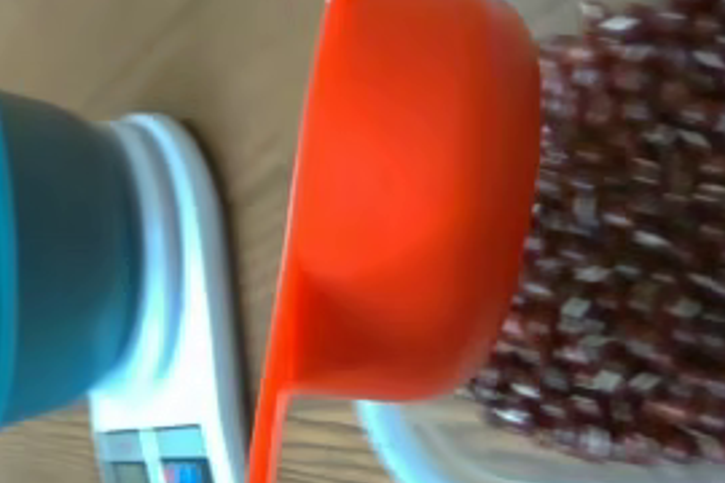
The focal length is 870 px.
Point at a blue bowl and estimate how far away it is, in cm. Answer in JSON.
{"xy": [33, 189], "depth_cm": 35.4}
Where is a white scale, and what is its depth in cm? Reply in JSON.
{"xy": [165, 403], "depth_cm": 41.7}
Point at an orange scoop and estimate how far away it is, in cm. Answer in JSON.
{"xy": [409, 207], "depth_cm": 10.1}
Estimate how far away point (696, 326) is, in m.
0.162
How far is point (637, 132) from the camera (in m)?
0.173
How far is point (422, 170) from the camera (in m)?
0.101
